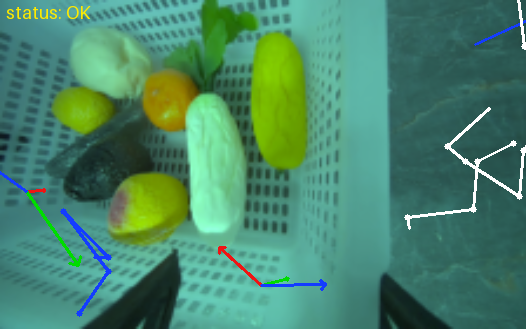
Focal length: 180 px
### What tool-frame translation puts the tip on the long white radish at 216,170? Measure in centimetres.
4.0 cm left, 0.8 cm up, 7.4 cm forward

